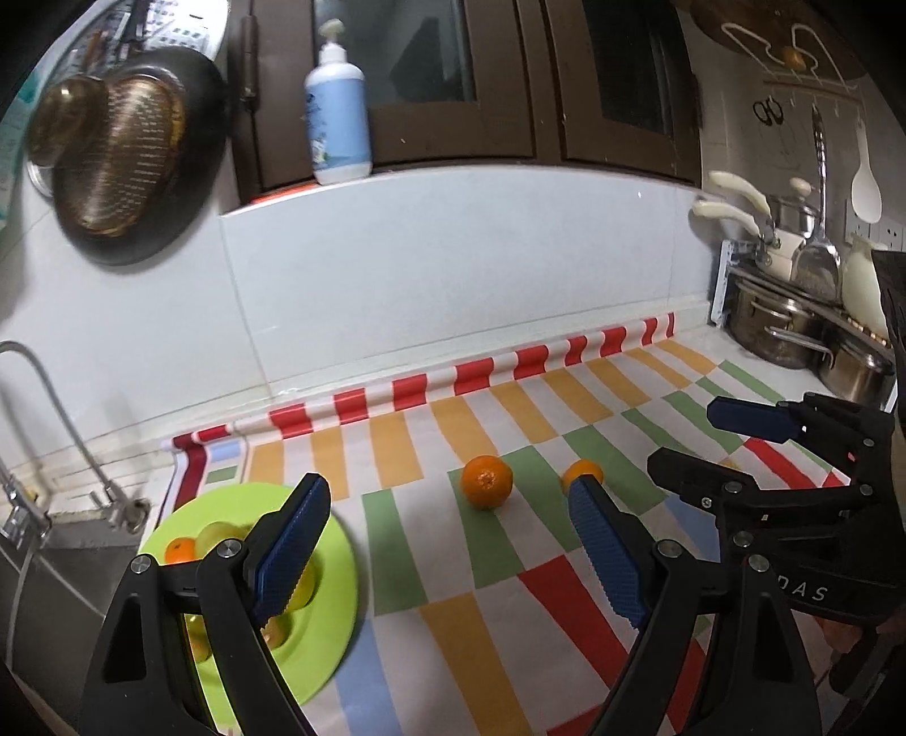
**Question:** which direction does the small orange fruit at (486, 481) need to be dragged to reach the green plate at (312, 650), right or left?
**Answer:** Left

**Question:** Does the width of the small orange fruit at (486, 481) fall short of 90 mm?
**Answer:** Yes

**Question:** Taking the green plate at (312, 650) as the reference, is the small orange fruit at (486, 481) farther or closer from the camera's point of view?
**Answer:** Farther

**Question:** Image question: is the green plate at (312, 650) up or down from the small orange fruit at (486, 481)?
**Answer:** Down

